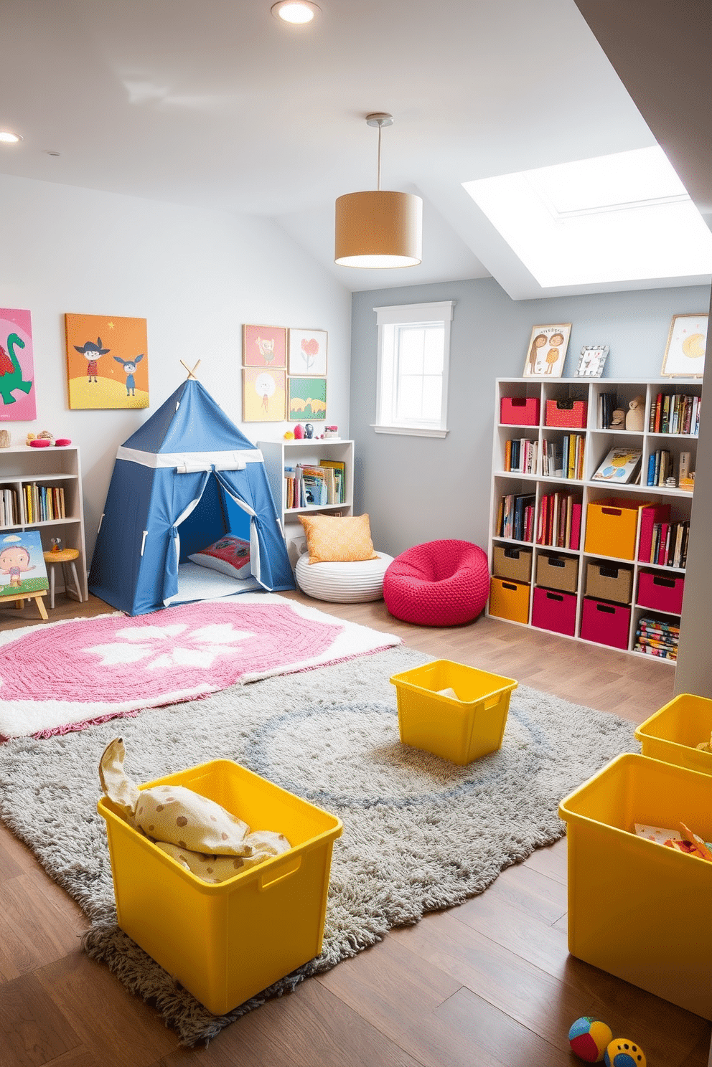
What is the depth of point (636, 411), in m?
4.066
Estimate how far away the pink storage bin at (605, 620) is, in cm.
420.3
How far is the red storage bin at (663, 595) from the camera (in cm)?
395.1
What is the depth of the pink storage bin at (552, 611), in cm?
443.8
